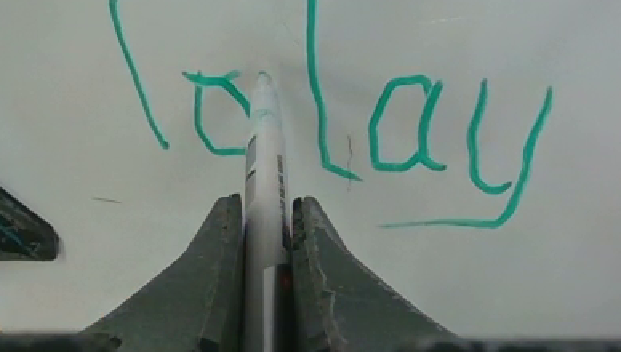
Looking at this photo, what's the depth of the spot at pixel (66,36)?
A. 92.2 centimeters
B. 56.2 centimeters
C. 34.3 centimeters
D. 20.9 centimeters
D.
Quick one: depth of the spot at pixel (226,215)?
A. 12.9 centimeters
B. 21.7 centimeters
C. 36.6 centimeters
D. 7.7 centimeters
A.
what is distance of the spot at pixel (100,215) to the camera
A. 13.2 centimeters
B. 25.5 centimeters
B.
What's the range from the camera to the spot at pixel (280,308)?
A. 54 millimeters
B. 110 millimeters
B.
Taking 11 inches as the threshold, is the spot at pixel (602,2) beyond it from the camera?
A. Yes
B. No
B.
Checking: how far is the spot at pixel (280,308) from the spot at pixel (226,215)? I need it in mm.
26 millimeters
